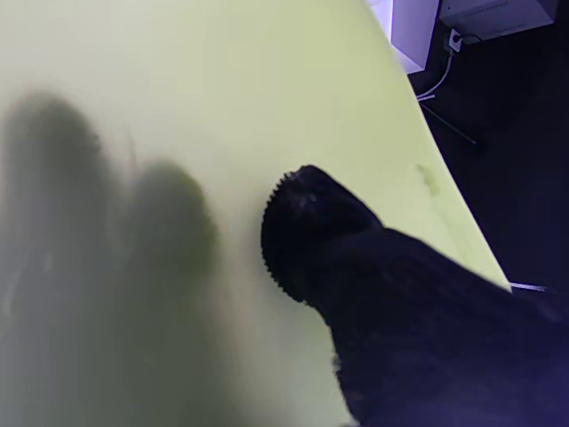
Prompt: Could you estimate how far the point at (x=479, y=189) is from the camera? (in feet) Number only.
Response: 7.8

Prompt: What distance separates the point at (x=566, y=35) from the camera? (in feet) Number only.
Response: 7.6

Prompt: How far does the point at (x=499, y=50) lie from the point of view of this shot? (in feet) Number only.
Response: 8.0

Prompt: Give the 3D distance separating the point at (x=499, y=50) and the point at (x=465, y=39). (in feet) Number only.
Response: 0.5

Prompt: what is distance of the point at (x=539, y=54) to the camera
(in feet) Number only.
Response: 7.7

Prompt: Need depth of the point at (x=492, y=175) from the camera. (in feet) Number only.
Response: 7.7

